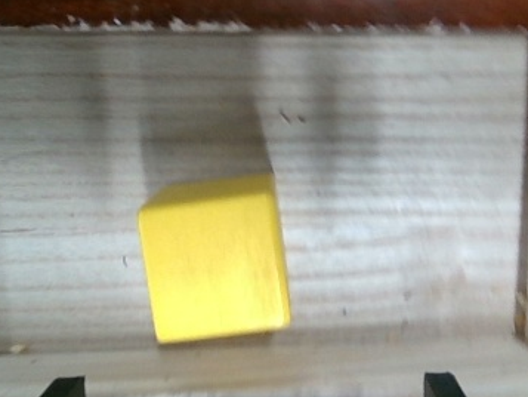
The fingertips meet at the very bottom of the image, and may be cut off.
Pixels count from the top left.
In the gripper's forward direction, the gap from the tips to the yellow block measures 42 mm.
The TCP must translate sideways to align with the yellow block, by 17 mm left.
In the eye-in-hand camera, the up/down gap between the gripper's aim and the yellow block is 32 mm up.
